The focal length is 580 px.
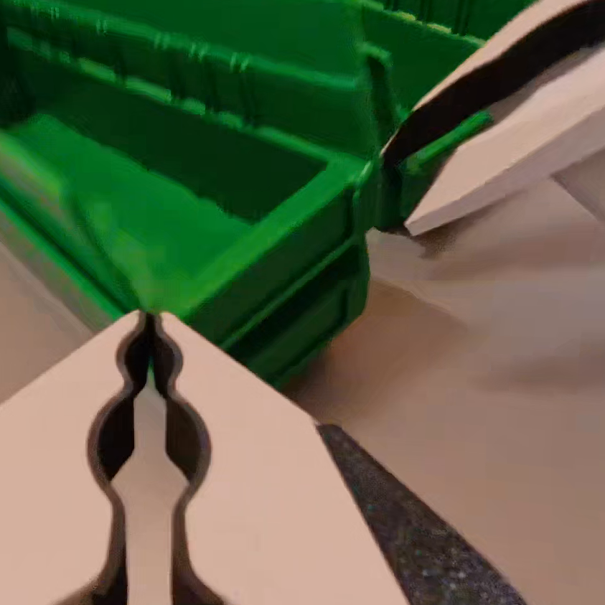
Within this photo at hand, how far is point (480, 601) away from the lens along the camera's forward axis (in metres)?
0.073

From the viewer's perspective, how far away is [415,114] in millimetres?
248

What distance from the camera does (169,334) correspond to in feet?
0.390

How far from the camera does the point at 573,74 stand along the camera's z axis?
0.645 feet

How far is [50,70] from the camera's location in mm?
332

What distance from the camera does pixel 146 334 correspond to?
122 millimetres

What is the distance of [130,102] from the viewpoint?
11.51 inches
